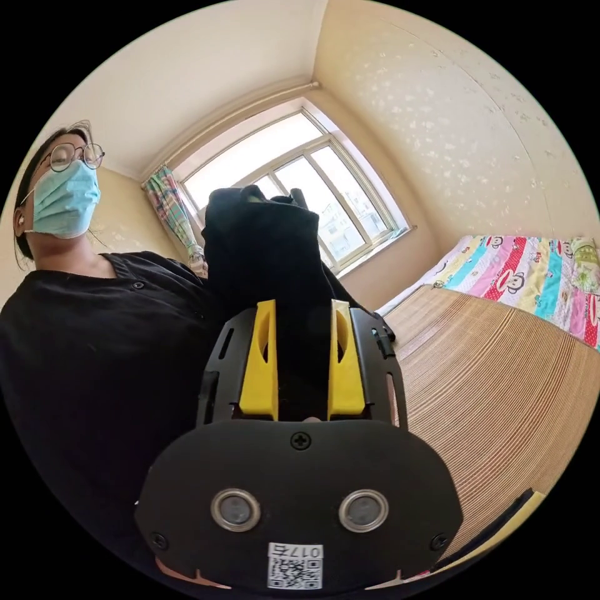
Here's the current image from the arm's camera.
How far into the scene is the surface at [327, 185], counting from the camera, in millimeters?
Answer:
Approx. 1756 millimeters.
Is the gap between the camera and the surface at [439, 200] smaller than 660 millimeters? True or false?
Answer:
False.
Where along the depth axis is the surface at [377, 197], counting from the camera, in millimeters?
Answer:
Approx. 1753 millimeters.
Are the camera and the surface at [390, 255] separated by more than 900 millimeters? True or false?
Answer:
True.
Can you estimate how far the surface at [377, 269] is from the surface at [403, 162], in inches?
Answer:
Approx. 50.6 inches.
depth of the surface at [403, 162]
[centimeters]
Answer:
Approx. 134.4 centimeters.
